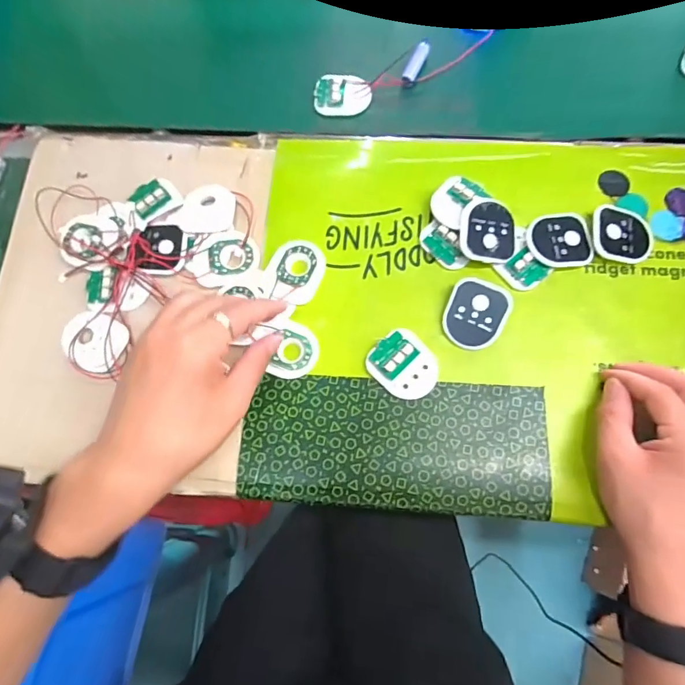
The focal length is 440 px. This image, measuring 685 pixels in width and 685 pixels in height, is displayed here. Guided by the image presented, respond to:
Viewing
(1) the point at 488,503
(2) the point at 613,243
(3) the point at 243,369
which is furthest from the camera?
(2) the point at 613,243

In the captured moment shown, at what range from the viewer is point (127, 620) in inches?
21.55

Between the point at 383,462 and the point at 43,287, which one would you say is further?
the point at 43,287

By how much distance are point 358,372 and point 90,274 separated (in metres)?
0.264

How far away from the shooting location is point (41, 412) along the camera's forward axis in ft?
1.304

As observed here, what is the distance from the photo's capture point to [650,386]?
0.321 m

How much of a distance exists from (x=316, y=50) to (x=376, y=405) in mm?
966

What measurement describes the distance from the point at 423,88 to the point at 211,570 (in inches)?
36.56

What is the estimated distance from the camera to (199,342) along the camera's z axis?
256 millimetres

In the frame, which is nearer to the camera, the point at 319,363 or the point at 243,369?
the point at 243,369

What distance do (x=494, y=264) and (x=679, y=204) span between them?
0.612 ft

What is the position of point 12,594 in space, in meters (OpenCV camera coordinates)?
(-0.179, 0.137, 0.238)

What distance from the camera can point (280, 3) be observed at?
3.080 ft

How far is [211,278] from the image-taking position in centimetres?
39.0

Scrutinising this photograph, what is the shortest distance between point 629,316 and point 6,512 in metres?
0.465

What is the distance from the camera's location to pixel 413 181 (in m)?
0.418

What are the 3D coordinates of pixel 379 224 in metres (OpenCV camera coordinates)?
(0.034, -0.111, 0.409)

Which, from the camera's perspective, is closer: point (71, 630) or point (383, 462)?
point (383, 462)

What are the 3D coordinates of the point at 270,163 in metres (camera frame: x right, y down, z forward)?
(-0.071, -0.177, 0.431)

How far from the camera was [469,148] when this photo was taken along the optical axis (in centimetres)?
42.5

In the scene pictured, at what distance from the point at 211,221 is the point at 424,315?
214mm

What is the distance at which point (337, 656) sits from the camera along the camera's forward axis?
1.338ft

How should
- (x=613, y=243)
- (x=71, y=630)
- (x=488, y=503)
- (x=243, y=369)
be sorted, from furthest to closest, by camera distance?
(x=71, y=630)
(x=613, y=243)
(x=488, y=503)
(x=243, y=369)
